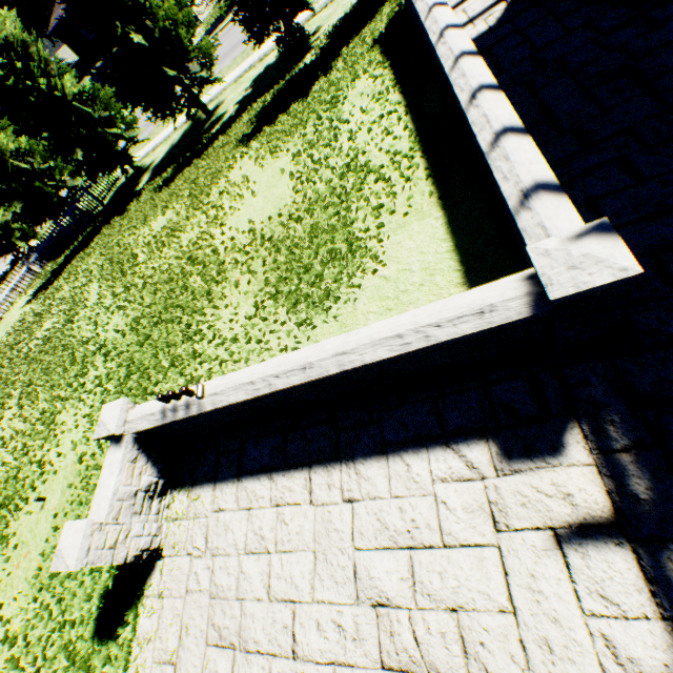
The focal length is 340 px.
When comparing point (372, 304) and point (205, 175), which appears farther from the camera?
point (205, 175)

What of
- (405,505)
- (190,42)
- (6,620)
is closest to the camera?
(405,505)

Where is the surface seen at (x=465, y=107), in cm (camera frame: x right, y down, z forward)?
(133, -236, 348)

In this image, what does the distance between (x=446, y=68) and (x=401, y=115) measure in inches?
70.5

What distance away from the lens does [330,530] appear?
3113mm

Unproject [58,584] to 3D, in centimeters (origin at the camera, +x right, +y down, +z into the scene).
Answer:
(-393, 350, 476)

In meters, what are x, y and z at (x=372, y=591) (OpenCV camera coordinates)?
(0.29, 2.06, 2.72)

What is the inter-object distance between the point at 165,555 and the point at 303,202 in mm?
5572

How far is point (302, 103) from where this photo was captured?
9.05 metres

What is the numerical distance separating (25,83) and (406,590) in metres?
21.8

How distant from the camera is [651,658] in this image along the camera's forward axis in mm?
1874

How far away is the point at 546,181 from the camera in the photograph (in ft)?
8.48

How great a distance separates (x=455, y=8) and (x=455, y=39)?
9.92 ft

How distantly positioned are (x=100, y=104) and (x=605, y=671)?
77.4 ft

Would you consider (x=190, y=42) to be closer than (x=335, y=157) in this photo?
No

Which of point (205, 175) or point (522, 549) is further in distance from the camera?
point (205, 175)

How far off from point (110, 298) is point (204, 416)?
7275 millimetres

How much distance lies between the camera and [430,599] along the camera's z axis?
98.6 inches

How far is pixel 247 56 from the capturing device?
1725 centimetres

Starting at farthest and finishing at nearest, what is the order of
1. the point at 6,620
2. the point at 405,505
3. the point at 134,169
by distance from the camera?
1. the point at 134,169
2. the point at 6,620
3. the point at 405,505

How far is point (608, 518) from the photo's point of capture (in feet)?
7.22

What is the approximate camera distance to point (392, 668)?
245 centimetres

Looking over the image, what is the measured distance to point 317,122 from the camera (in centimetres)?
766
